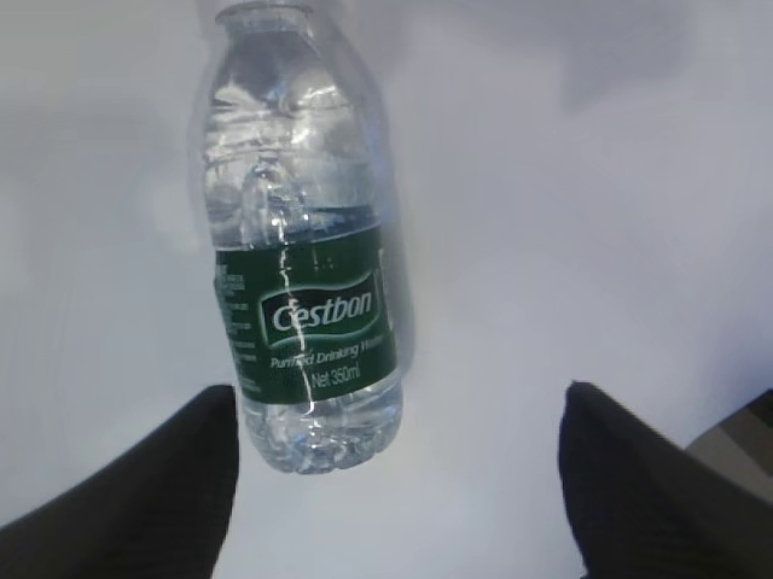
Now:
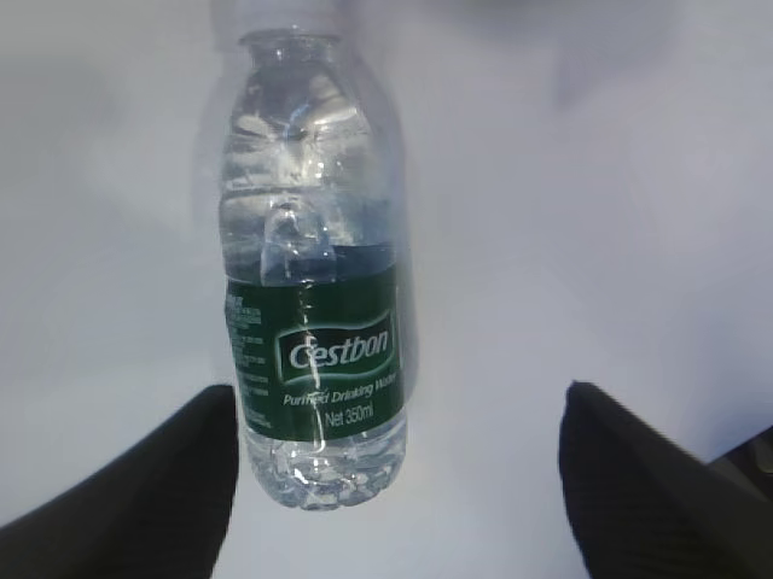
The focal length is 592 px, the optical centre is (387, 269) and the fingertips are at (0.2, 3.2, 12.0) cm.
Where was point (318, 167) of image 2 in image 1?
[294, 133]
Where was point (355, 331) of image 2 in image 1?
[336, 291]
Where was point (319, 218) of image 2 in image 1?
[297, 182]
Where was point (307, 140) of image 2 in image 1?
[283, 108]
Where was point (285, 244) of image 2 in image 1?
[264, 208]
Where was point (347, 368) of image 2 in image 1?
[330, 329]
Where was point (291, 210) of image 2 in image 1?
[269, 174]
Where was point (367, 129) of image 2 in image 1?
[345, 97]
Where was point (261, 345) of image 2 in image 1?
[247, 311]
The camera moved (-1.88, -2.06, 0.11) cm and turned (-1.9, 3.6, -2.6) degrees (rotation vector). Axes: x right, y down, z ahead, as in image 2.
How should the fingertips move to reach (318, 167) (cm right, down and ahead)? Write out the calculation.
In image 1: (294, 133)
Lens distortion: small
Without the rotation = (294, 133) rotated by (1.9, -3.6, 2.6) degrees = (261, 105)
Shift in y = 105 - 167 = -62 px
Pixels from centre = 105 - 269 = -164 px
Depth = (focal length * move down - pixels from centre * move ahead) / shift = (592 * (-2.06) - (-164) * 0.11) / (-62) = (-1219.52 - (-18.04)) / (-62) = -1201.48 / (-62) = 19.4 cm
Right of the camera = (x - centre x) * depth / focal length = (318 - 387) * 19.4 / 592 = -2.3 cm
Down from the camera = (y - centre y) * depth / focal length = (167 - 269) * 19.4 / 592 = -3.3 cm
Offset = (right, down, depth) - fingertips = (-2.3, -3.3, 19.4) - (0.2, 3.2, 12.0) = (-2.5, -6.5, 7.4) cm
Would closing now pinch that exact spot? no
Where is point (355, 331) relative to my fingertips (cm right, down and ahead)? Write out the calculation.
In image 1: (336, 291)
Lens distortion: small
Without the rotation = (336, 291) rotated by (1.9, -3.6, 2.6) degrees = (298, 268)
Shift in y = 268 - 331 = -63 px
Pixels from centre = 268 - 269 = -1 px
Depth = (focal length * move down - pixels from centre * move ahead) / shift = (592 * (-2.06) - (-1) * 0.11) / (-63) = (-1219.52 - (-0.11)) / (-63) = -1219.41 / (-63) = 19.4 cm
Right of the camera = (x - centre x) * depth / focal length = (355 - 387) * 19.4 / 592 = -1.0 cm
Down from the camera = (y - centre y) * depth / focal length = (331 - 269) * 19.4 / 592 = 2.0 cm
Offset = (right, down, depth) - fingertips = (-1.0, 2.0, 19.4) - (0.2, 3.2, 12.0) = (-1.2, -1.2, 7.4) cm
Would closing now pinch that exact spot? no
